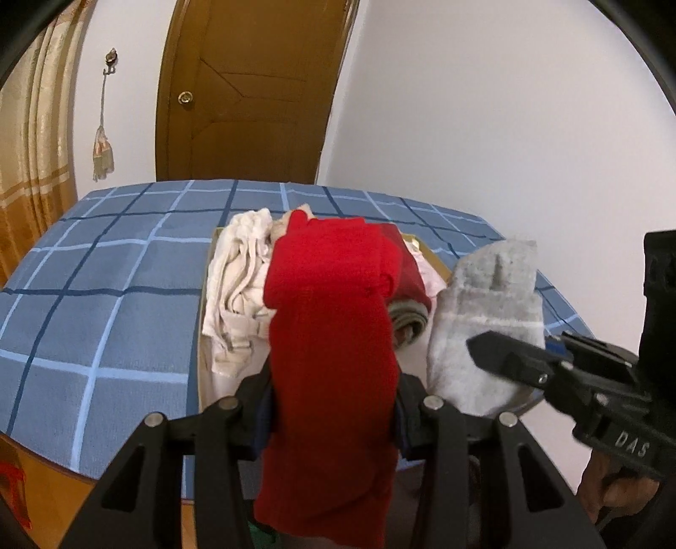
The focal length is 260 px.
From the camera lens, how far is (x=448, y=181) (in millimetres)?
834

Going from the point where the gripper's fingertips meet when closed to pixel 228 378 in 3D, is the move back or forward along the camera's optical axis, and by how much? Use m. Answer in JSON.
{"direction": "forward", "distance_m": 0.043}

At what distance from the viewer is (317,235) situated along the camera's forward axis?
11.2 centimetres

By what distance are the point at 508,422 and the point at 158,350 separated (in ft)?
0.78

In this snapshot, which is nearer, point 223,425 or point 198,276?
point 223,425

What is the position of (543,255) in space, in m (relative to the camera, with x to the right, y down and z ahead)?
(0.655, -0.103, 0.593)

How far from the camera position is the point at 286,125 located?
1.16m

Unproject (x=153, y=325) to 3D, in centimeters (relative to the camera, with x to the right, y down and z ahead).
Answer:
(-16.5, 3.4, 19.7)

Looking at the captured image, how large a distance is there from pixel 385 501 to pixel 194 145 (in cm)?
135.7

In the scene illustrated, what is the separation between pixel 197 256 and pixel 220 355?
6.29 inches

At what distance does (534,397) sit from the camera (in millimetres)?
113

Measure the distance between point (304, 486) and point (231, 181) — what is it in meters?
0.56

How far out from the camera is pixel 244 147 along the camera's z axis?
112.3 cm

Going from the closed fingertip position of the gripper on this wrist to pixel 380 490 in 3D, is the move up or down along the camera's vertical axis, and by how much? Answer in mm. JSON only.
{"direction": "down", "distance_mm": 37}

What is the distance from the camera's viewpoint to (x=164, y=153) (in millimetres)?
898

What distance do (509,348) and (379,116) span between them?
1.25 m

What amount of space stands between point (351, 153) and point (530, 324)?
4.432 feet

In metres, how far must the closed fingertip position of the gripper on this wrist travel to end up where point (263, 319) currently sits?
0.10

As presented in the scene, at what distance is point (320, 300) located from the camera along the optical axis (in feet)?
0.32

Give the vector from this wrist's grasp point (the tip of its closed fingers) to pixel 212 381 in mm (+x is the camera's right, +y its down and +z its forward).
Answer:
(-88, 34, 38)

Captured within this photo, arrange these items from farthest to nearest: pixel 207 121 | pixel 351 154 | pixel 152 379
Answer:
1. pixel 351 154
2. pixel 207 121
3. pixel 152 379

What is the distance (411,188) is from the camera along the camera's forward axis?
996 millimetres

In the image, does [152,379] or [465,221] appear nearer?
[152,379]

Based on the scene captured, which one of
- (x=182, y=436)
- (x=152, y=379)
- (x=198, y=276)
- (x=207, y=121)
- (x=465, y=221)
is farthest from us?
(x=207, y=121)

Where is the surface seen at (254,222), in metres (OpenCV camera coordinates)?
(-0.077, -0.066, 0.244)

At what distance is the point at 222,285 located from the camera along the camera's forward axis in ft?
0.67

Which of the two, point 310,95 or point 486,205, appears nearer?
point 486,205
